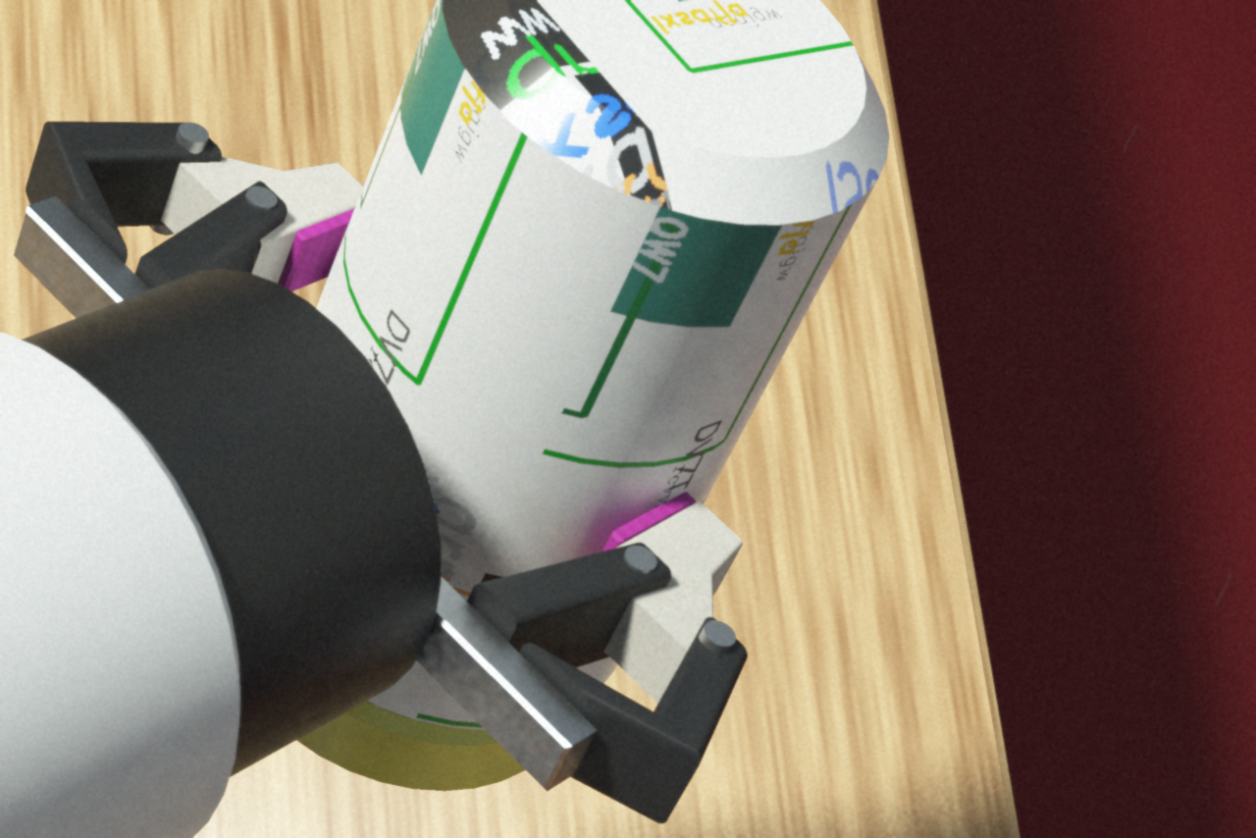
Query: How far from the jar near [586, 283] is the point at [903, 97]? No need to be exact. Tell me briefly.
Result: Close to 1.08 metres.
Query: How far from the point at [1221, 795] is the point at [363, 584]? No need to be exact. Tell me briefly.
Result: Close to 0.98 metres.
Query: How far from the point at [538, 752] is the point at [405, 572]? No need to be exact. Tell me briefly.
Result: Close to 0.03 metres.
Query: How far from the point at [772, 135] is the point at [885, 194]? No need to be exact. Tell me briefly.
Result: Close to 0.33 metres.
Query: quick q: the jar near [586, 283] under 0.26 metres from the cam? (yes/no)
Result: no
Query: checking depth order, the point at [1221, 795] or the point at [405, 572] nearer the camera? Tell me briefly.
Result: That's the point at [405, 572].
